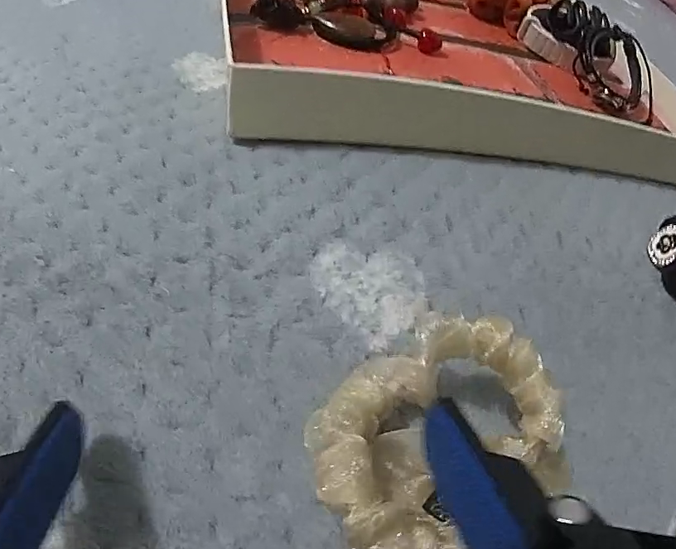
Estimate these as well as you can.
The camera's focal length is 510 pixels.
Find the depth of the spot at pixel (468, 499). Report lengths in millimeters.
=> The depth is 91 millimeters.
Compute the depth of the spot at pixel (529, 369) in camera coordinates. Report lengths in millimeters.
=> 128 millimeters, roughly.
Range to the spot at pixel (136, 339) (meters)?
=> Maybe 0.137 meters.
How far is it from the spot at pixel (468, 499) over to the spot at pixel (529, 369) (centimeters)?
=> Looks like 4.8 centimeters.
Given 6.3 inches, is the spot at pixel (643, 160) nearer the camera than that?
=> No
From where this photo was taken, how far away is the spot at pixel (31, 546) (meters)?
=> Estimated at 0.067 meters.
